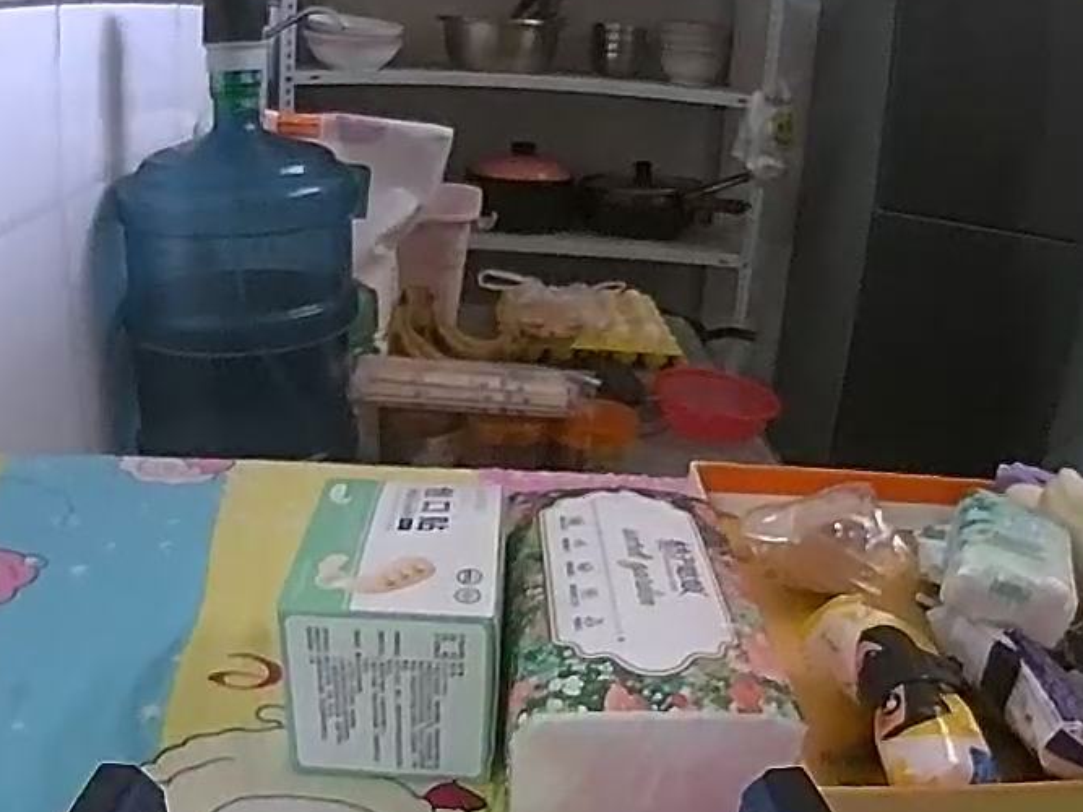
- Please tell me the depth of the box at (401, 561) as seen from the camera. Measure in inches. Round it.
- about 12 inches
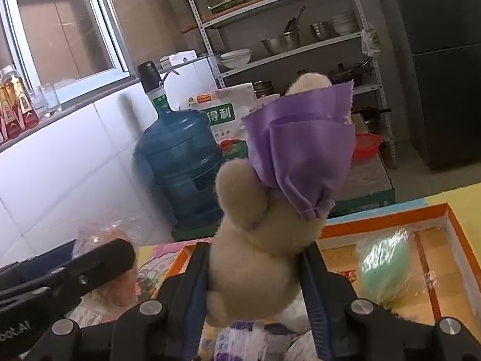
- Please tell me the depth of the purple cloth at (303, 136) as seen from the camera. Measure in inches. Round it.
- about 4 inches
